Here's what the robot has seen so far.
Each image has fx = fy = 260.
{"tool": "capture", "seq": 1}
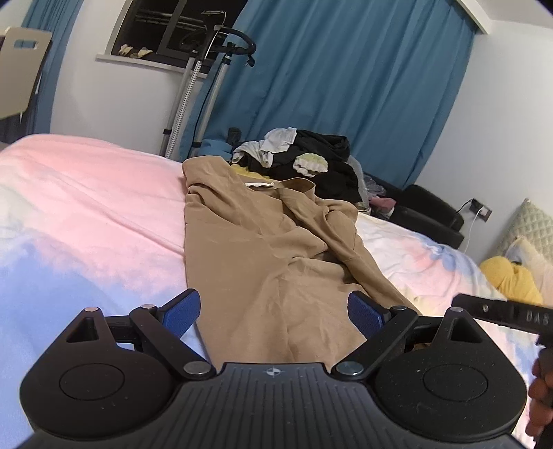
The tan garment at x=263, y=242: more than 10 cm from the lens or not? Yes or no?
yes
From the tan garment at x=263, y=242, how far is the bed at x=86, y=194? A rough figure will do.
about 24 cm
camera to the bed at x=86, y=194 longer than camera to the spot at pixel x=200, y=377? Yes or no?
yes
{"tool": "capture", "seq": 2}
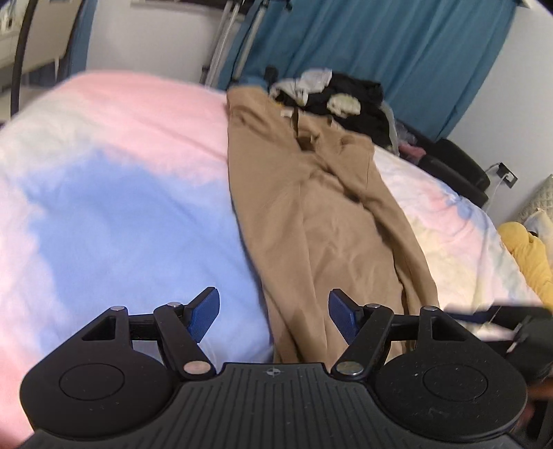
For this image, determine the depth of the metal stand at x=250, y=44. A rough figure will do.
about 95 cm
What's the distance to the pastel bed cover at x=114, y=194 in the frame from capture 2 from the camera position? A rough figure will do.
about 23 cm
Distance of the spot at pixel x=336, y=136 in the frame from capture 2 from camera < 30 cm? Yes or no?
no
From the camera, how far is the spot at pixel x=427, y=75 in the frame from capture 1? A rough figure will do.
about 139 cm
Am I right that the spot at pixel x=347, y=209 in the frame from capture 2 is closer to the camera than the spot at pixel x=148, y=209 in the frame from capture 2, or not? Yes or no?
no
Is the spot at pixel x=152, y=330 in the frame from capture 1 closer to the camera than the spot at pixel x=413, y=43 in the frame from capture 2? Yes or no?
yes
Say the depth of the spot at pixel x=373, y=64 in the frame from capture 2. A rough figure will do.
about 130 cm
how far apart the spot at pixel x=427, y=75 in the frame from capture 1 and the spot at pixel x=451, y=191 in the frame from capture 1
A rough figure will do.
about 88 cm
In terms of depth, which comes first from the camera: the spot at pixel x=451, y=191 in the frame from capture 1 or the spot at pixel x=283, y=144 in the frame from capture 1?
the spot at pixel x=283, y=144 in the frame from capture 1
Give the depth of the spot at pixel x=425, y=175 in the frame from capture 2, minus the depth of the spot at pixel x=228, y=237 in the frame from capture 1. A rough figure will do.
42 cm
